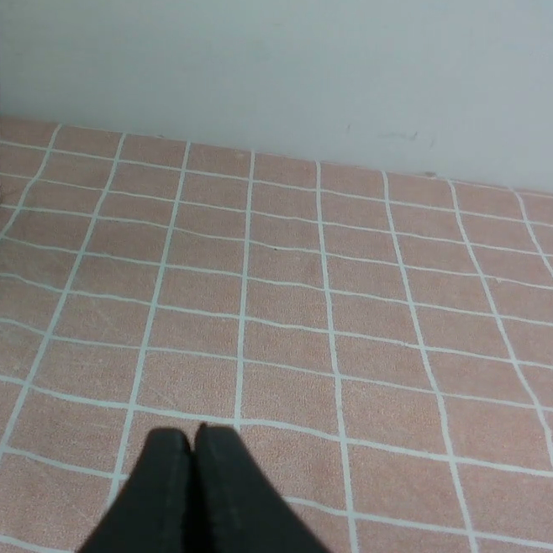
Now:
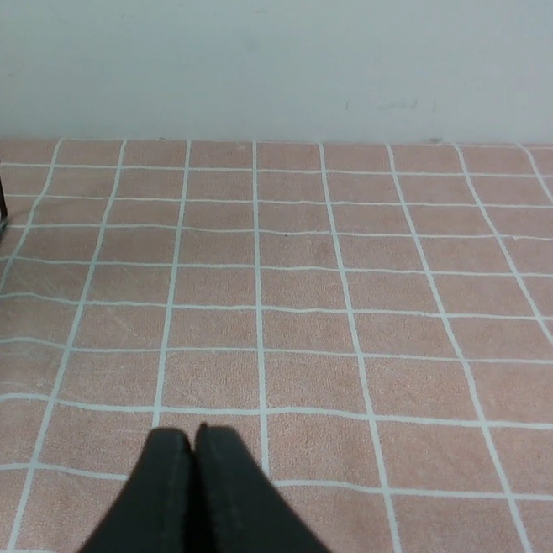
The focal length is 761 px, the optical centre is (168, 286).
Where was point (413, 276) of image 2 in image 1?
[396, 305]
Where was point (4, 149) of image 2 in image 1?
[4, 127]
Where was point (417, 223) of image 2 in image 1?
[404, 254]
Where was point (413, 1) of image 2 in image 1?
[427, 34]
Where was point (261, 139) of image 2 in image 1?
[260, 149]
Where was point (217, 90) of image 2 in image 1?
[223, 96]
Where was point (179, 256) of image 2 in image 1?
[167, 257]
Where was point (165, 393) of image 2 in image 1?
[140, 392]
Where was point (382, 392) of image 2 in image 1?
[356, 415]
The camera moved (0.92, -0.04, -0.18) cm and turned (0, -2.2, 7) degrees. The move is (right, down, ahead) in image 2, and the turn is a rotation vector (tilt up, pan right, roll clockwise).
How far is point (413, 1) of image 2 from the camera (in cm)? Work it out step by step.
Same point in image 1: (427, 34)
Lens distortion: small
Corrected for the turn = (427, 34) rotated by (0, 2.2, -7) degrees = (427, -1)
Disparity in x = 427 − 413 = 14 px
Pixels from centre = 427 − 168 = 259 px
Depth = (focal length × move right − pixels from centre × move ahead) ÷ disparity = (761 × 0.92 − 259 × (-0.18)) ÷ 14 = (700.12 − (-46.62)) ÷ 14 = 746.74 ÷ 14 = 53.3 cm
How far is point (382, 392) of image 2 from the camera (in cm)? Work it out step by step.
Same point in image 1: (356, 415)
Lens distortion: small
Corrected for the turn = (356, 415) rotated by (0, 2.2, -7) degrees = (402, 390)
Disparity in x = 402 − 382 = 20 px
Pixels from centre = 402 − 168 = 234 px
Depth = (focal length × move right − pixels from centre × move ahead) ÷ disparity = (761 × 0.92 − 234 × (-0.18)) ÷ 20 = (700.12 − (-42.12)) ÷ 20 = 742.24 ÷ 20 = 37.1 cm
